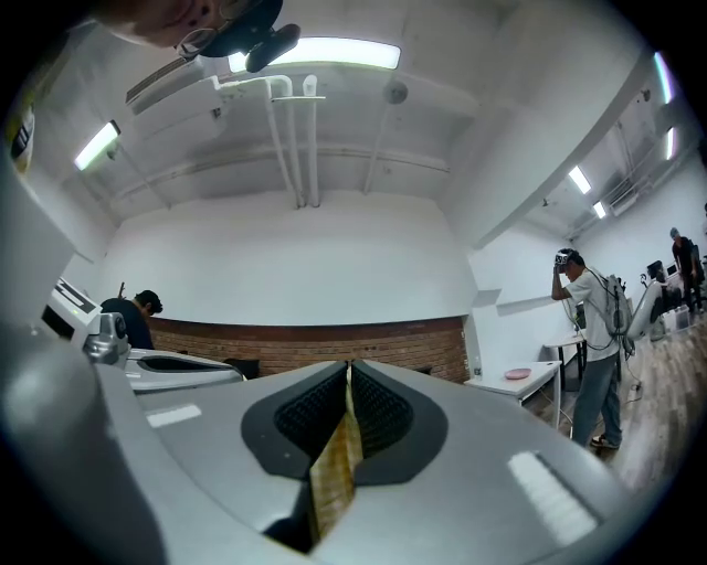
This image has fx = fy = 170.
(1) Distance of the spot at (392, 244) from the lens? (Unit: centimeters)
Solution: 178 centimeters.
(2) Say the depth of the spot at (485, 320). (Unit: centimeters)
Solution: 151 centimeters.
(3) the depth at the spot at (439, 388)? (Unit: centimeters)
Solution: 7 centimeters.
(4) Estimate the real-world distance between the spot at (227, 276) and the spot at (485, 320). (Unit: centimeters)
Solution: 276 centimeters.
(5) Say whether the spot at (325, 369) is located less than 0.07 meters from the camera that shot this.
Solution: No.
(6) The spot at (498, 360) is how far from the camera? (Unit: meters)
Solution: 1.36 meters.
